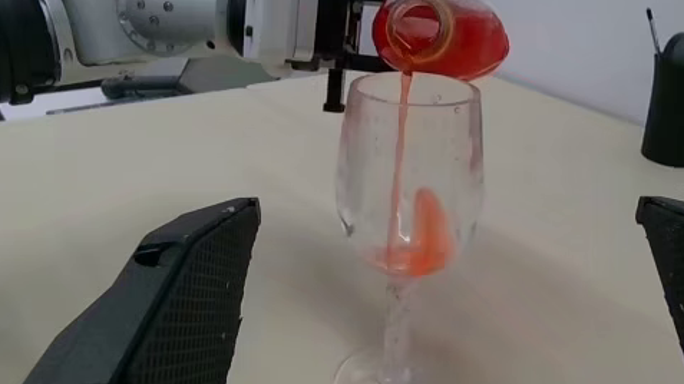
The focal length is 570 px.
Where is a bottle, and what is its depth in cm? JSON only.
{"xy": [438, 32], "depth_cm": 28.9}
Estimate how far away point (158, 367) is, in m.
0.064
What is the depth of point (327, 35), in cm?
31.7
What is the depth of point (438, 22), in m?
0.289
